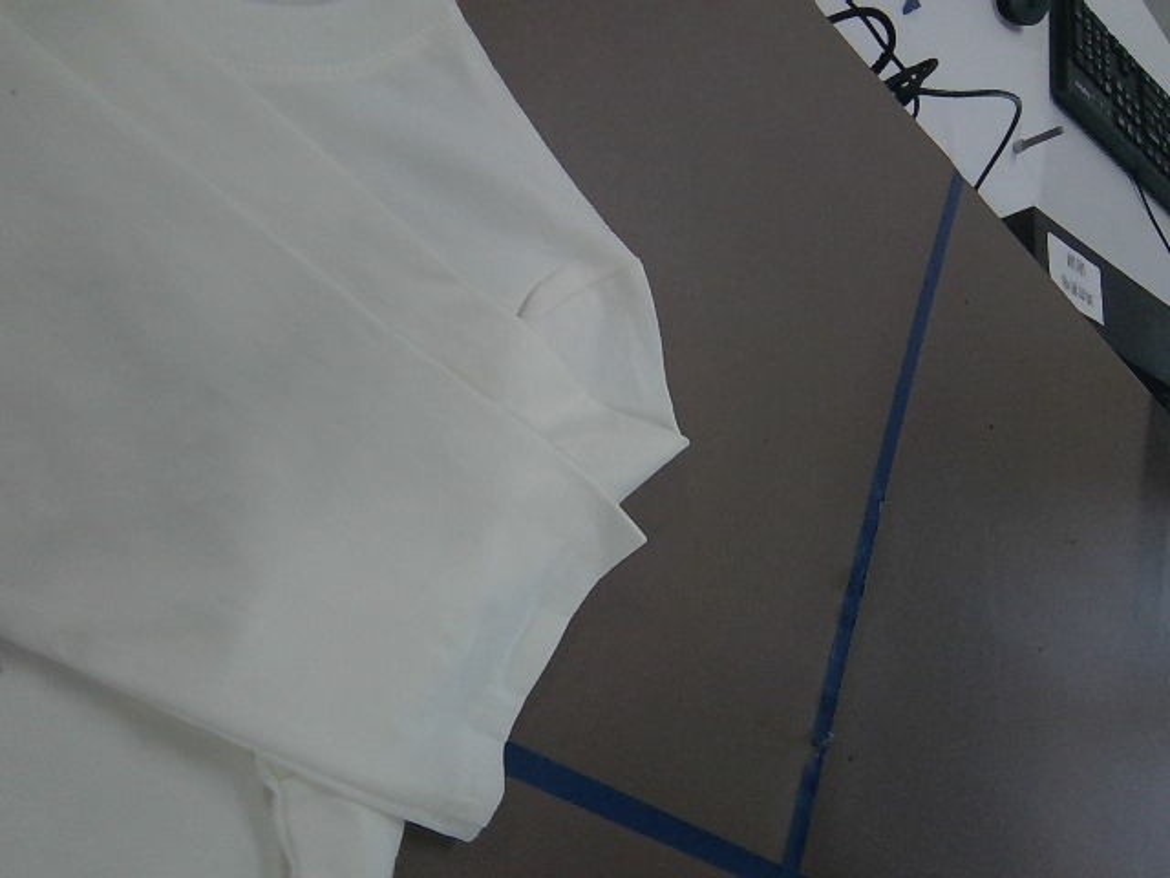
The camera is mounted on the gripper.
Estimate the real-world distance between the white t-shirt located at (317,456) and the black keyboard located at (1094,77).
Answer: 0.925m.
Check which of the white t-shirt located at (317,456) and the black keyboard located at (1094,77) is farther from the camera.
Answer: The black keyboard.
